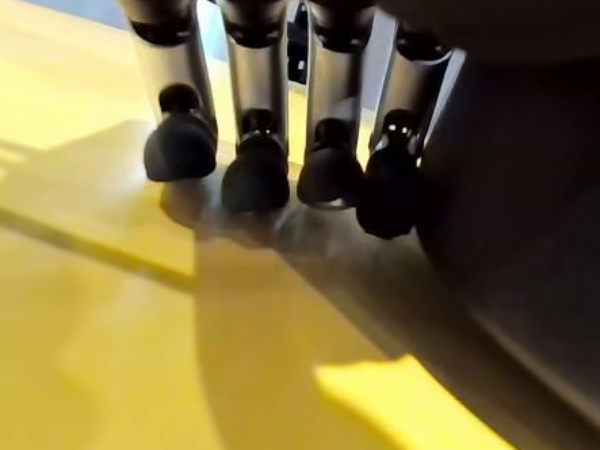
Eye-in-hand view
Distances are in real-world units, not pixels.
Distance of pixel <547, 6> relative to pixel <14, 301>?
7.6cm.
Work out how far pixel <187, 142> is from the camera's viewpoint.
8.8cm.
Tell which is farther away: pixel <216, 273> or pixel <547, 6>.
Pixel <216, 273>.
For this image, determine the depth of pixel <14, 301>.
5.3cm.
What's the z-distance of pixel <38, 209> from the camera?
7.2cm.
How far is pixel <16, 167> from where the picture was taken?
8.2cm.
